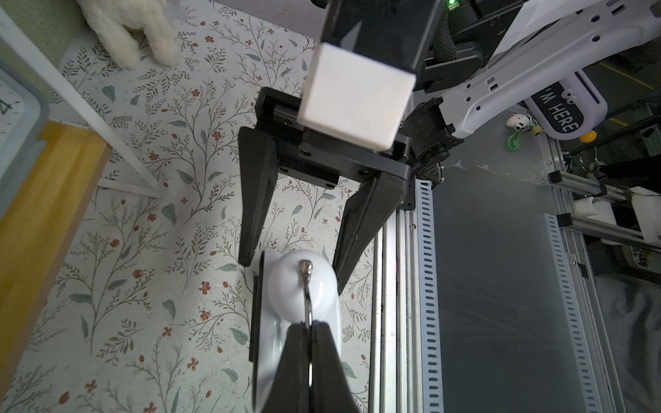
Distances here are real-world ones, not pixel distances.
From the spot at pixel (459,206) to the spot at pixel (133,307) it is 61.7 cm.
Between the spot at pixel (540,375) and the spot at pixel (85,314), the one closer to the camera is the spot at pixel (85,314).
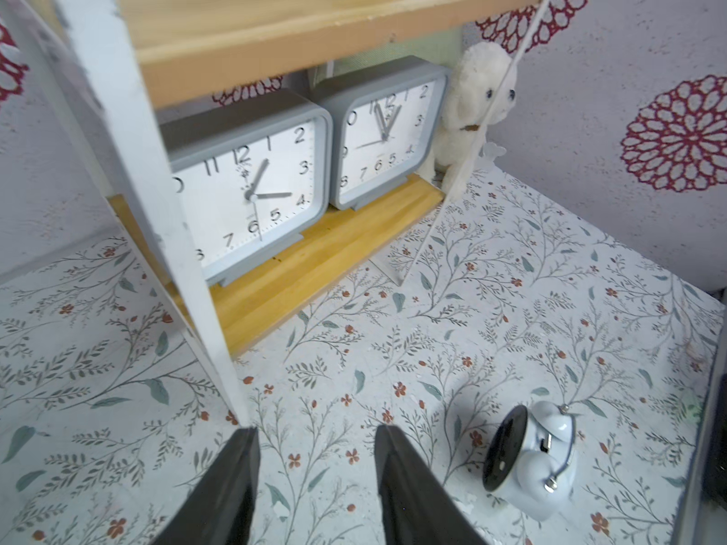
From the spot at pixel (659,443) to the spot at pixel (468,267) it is 29.2 cm.
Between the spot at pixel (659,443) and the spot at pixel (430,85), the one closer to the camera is the spot at pixel (430,85).
